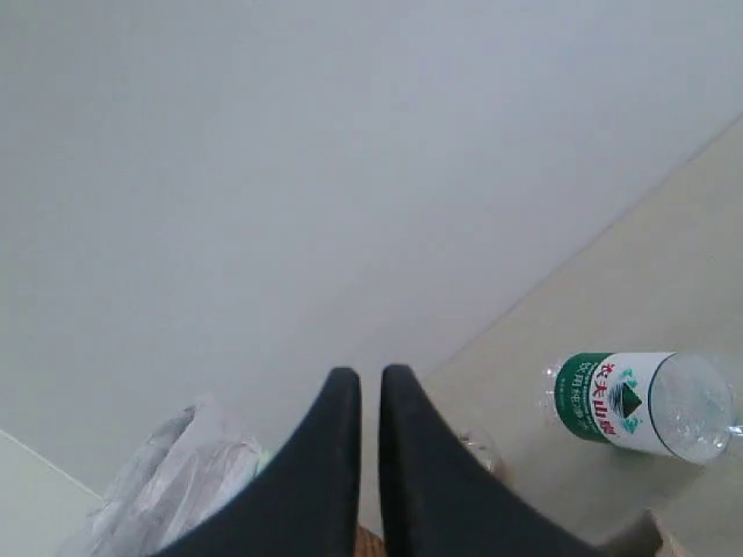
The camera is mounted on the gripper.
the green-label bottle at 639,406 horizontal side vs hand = right
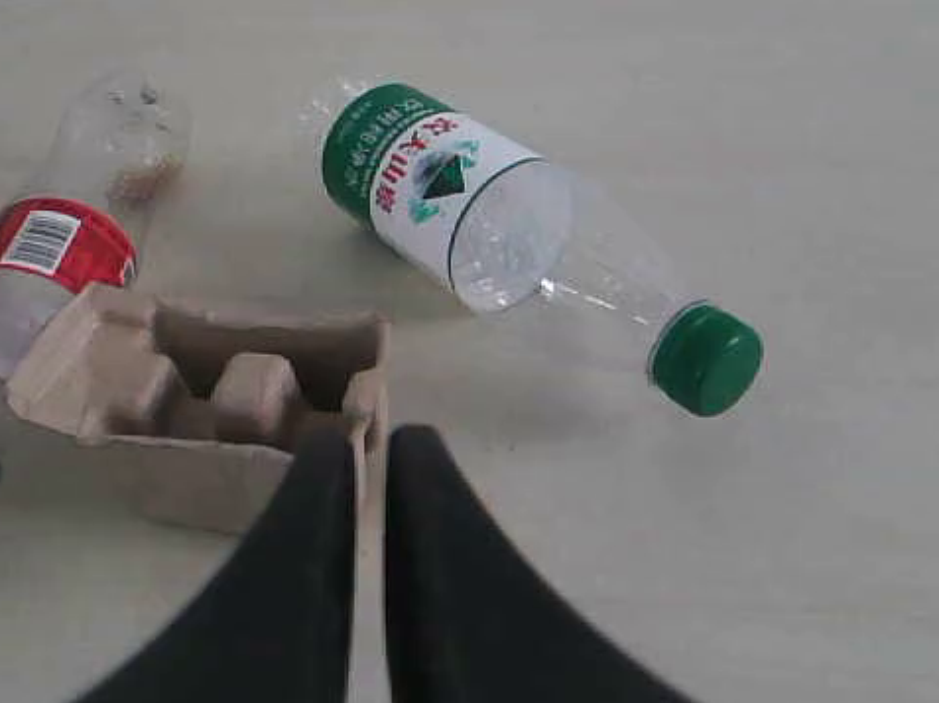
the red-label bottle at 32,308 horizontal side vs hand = left
